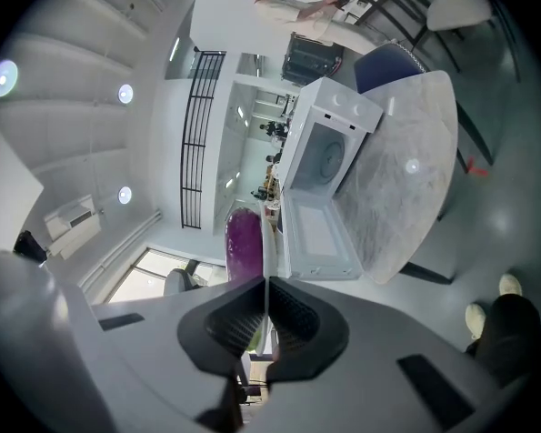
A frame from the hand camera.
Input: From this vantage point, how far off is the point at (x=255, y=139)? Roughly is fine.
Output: 561 cm
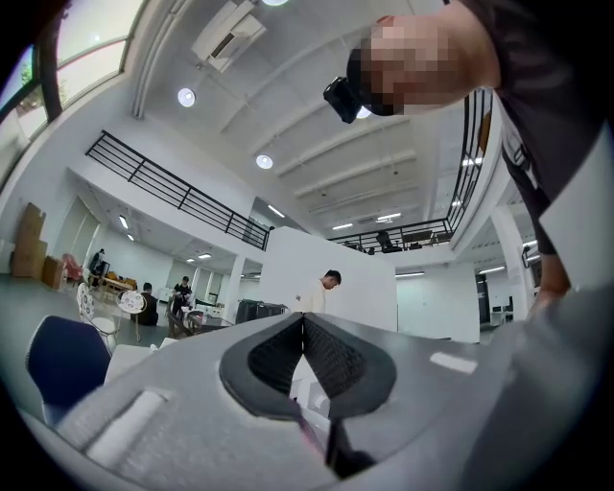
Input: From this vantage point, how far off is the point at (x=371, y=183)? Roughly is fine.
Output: 501 cm
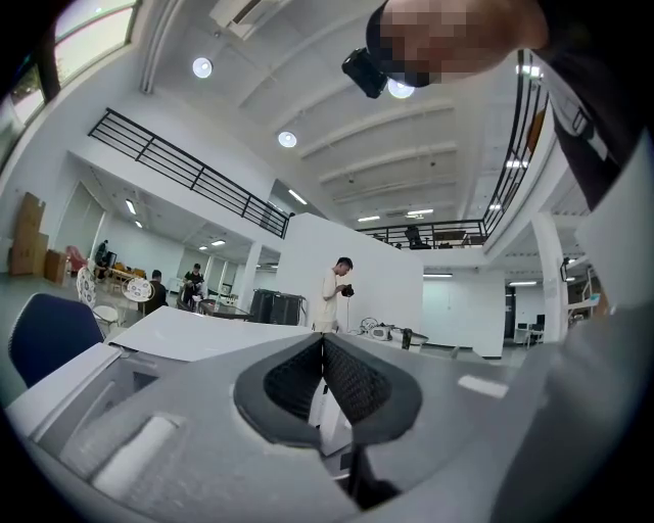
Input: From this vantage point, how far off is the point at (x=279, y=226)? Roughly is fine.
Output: 465 cm
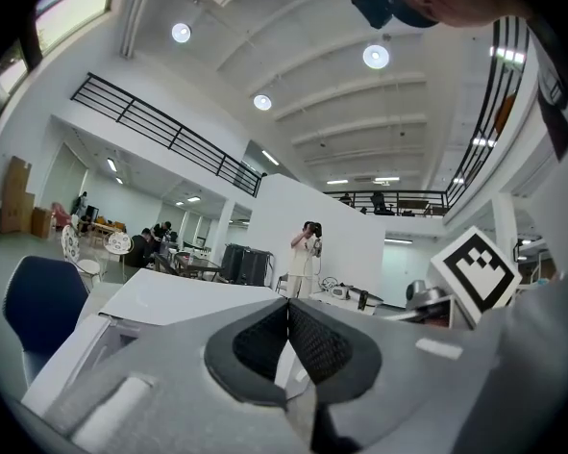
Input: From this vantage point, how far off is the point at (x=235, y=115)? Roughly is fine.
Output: 388 cm
